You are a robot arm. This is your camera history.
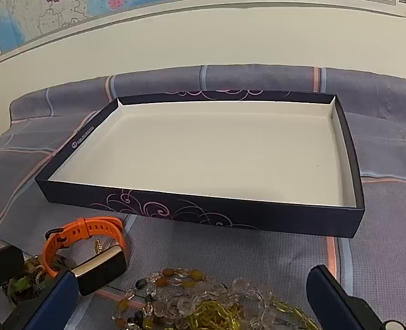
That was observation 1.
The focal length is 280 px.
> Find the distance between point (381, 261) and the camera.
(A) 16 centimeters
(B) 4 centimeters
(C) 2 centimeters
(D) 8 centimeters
A
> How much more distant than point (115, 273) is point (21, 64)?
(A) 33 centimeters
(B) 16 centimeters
A
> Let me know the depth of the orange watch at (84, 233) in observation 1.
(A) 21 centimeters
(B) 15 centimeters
A
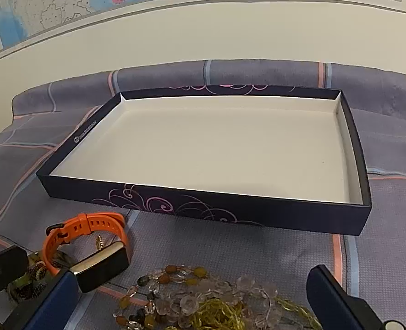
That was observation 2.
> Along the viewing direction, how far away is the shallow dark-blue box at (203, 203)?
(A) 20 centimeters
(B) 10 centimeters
A
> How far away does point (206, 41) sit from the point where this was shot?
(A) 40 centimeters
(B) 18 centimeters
A
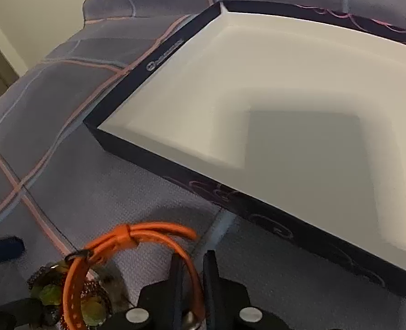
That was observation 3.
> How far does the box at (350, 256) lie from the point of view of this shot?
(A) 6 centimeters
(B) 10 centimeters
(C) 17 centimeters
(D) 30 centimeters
B
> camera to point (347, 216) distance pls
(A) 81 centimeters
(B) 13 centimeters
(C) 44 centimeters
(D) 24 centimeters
B
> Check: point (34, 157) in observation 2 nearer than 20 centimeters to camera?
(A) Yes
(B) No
B
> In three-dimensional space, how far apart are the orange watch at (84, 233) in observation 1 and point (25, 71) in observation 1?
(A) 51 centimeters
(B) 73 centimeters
A
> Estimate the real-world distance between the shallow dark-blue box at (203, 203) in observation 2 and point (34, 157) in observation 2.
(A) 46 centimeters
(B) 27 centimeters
B
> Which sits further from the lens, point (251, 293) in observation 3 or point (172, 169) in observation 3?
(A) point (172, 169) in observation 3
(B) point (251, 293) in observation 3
A
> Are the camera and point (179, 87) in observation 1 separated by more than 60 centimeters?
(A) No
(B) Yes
A
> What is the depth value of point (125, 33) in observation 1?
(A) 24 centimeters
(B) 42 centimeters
B
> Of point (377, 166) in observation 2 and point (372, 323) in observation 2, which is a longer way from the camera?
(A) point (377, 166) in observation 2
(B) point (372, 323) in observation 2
A
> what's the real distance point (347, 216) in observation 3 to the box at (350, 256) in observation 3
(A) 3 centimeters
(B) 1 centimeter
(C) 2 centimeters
A
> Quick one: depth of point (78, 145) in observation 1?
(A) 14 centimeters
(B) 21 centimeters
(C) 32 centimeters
C
